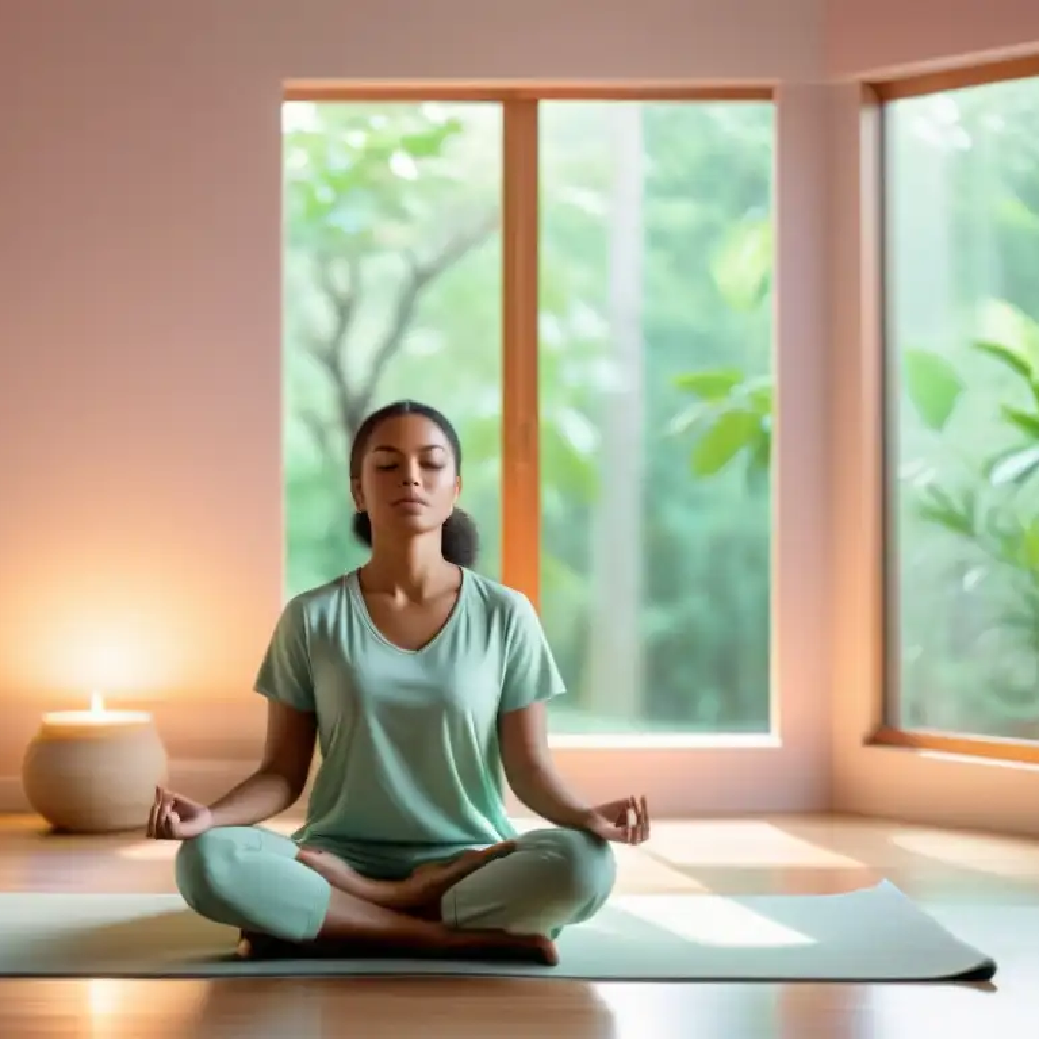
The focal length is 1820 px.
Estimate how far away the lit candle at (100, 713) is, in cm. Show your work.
Edge pixels: (39, 728), (152, 717)
Physical size ≈ 27.2 cm
Size in the image = √((152 − 39)² + (728 − 717)²) = 114 px
Distance from the camera = focal length × physical size / size in the image = 1820 × 27.2 / 114 = 434.2 cm
